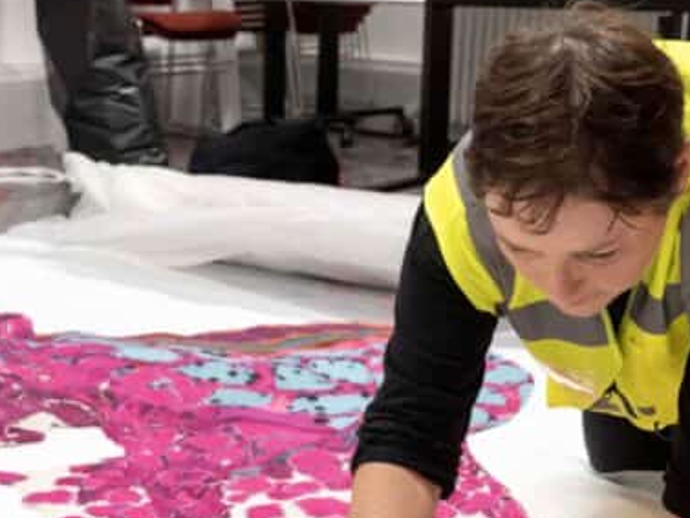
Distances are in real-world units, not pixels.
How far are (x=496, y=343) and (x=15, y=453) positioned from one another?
2.79 ft

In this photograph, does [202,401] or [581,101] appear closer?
[581,101]

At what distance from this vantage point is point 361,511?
3.30 ft

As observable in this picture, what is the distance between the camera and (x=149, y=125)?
13.4 feet

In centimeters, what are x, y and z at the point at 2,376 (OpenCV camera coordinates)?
(-47, 16, 181)

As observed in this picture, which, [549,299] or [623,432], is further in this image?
[623,432]

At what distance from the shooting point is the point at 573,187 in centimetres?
80

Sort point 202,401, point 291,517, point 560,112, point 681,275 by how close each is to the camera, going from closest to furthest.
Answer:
point 560,112 < point 681,275 < point 291,517 < point 202,401

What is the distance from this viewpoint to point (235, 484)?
1.46 m

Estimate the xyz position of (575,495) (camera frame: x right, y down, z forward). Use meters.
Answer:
(0.25, 0.25, 1.48)

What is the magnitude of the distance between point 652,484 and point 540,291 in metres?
0.66

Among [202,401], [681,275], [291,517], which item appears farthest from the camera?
[202,401]

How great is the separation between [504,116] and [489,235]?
0.55 ft

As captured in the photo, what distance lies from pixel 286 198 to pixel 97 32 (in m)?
1.51

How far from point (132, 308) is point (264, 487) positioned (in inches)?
34.8

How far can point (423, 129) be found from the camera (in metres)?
3.41

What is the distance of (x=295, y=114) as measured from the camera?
4.92m

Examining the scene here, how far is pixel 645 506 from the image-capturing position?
57.1 inches

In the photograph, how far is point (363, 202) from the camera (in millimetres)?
2686

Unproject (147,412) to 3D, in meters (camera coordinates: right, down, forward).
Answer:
(-0.25, 0.20, 1.71)

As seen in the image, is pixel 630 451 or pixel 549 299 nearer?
pixel 549 299

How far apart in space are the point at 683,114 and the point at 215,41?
12.7 feet

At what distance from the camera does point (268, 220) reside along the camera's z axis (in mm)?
2575
